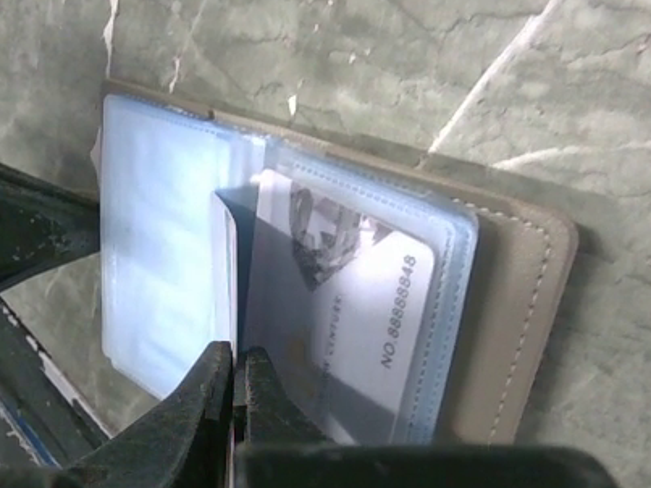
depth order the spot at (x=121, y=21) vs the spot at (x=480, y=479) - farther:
The spot at (x=121, y=21)
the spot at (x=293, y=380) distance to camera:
6.3 inches
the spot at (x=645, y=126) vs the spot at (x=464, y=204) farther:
The spot at (x=464, y=204)
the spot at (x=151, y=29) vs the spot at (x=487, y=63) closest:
The spot at (x=487, y=63)
